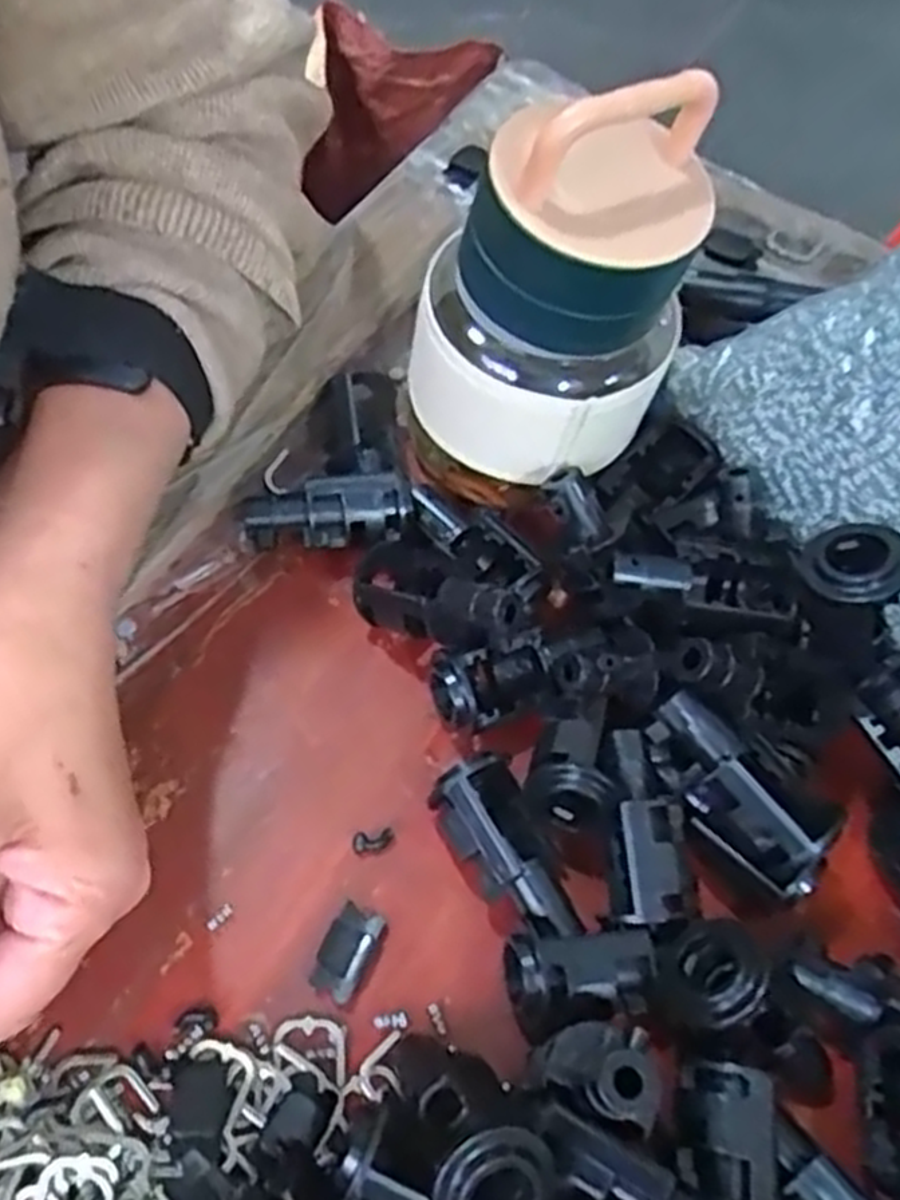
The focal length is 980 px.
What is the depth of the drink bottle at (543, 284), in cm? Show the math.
Opposite edges: (615, 89), (494, 504)
Physical span ~ 12.5 cm
Apparent span = sqrt((615 - 494)**2 + (504 - 89)**2) = 432 px
Depth = focal length * physical span / apparent span = 980 * 12.5 / 432 = 28.4 cm
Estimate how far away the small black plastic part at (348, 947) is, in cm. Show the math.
Opposite edges: (379, 914), (333, 1002)
Physical span ~ 2.7 cm
Apparent span = sqrt((379 - 333)**2 + (1002 - 914)**2) = 99 px
Depth = focal length * physical span / apparent span = 980 * 2.7 / 99 = 26.7 cm
